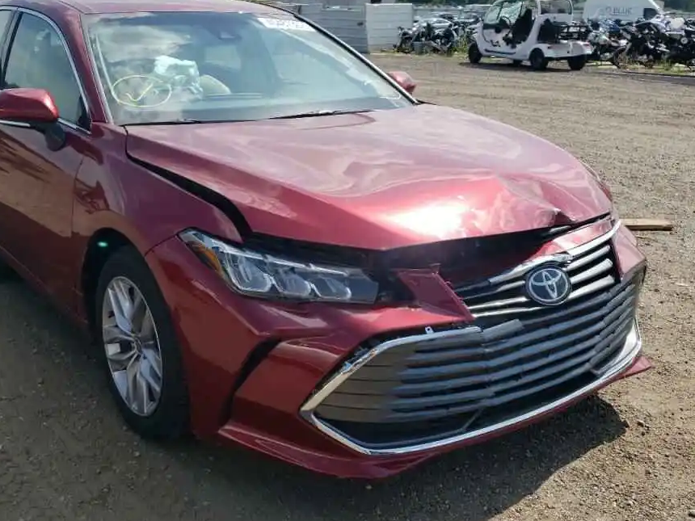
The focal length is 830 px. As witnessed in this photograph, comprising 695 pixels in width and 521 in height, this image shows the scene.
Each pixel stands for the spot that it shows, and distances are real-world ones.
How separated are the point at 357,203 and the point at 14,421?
171 cm

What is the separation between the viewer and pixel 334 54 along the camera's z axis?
4.42 meters

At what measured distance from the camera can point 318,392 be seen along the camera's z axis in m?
2.51

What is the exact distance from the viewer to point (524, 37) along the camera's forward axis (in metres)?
23.0

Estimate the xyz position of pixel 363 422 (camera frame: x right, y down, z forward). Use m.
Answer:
(0.05, 0.50, 2.58)

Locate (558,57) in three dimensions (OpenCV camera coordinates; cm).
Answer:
(557, -538, 2216)

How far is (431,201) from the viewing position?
2.73 metres

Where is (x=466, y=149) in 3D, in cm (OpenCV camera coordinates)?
(46, -43, 326)

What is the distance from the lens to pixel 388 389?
8.32 feet

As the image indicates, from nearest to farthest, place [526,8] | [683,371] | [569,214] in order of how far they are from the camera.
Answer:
1. [569,214]
2. [683,371]
3. [526,8]

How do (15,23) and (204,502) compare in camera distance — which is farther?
(15,23)

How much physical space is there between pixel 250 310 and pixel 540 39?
2153 centimetres

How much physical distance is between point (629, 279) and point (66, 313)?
2326mm

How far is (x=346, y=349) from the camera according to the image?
2462 millimetres

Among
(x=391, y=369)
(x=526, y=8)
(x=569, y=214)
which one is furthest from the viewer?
(x=526, y=8)

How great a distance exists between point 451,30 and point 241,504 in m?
29.5

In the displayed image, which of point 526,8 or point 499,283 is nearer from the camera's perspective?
point 499,283

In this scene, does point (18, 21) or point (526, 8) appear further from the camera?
point (526, 8)

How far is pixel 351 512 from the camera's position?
9.16 ft

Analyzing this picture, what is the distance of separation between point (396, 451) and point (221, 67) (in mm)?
2080

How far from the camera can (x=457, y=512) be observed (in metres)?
2.79

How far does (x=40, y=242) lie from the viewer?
12.2ft

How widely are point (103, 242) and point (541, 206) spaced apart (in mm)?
1645
